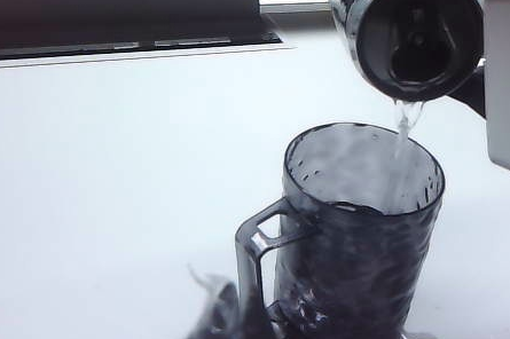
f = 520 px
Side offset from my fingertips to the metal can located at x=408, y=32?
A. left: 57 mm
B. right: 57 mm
B. right: 57 mm
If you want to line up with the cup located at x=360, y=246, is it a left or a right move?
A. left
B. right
B. right
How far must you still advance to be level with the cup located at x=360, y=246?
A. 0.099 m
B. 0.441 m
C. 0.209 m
A. 0.099 m
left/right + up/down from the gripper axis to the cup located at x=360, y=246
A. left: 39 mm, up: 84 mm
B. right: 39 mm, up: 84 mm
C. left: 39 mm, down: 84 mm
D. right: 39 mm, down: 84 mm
D. right: 39 mm, down: 84 mm
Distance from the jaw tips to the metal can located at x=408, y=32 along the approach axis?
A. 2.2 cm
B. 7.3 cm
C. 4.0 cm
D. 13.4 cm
D. 13.4 cm
